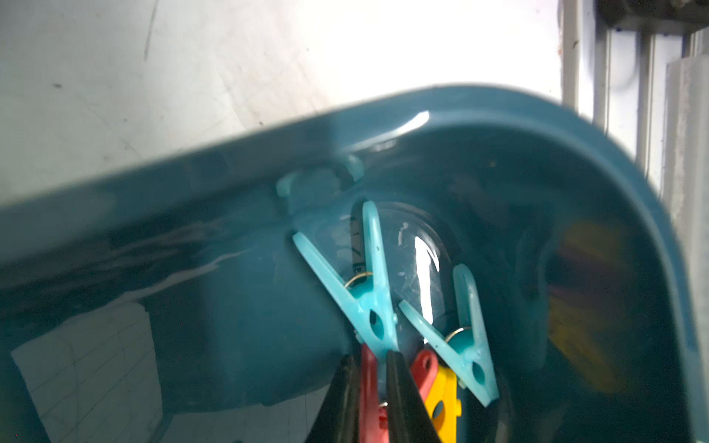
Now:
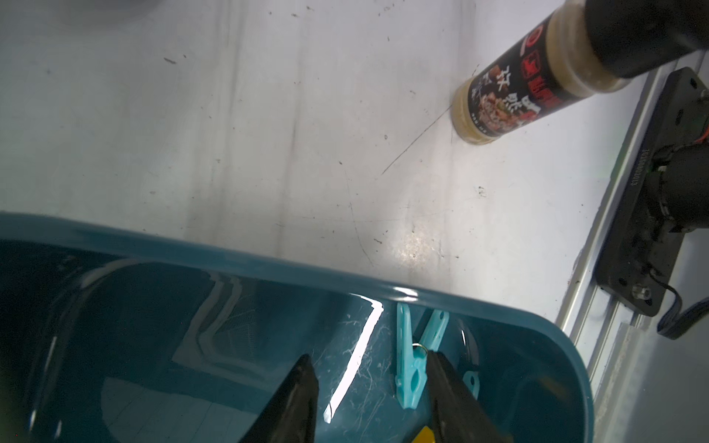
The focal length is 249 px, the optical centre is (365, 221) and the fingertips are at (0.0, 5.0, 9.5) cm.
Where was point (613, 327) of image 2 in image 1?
[656, 78]
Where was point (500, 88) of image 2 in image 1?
out of view
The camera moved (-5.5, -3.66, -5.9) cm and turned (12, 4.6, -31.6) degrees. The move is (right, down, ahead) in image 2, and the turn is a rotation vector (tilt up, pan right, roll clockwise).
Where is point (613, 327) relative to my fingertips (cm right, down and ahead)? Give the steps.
In image 1: (656, 78)
Lens distortion: small, but non-square pixels can throw off triangulation
Depth: about 20.5 cm
Right of the camera: about 20.4 cm
Down from the camera: about 8.2 cm
Offset = (right, down, depth) - fingertips = (20.4, 8.2, 20.5) - (0.0, 5.0, 9.5) = (20.4, 3.2, 11.0) cm
Between the fingers? no
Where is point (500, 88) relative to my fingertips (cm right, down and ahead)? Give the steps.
In image 1: out of view, so can't triangulate
Depth: about 12.1 cm
Right of the camera: about 6.5 cm
Down from the camera: about -6.1 cm
Offset = (right, down, depth) - fingertips = (6.5, -6.1, 12.1) - (0.0, 5.0, 9.5) = (6.5, -11.1, 2.6) cm
Between the fingers? no
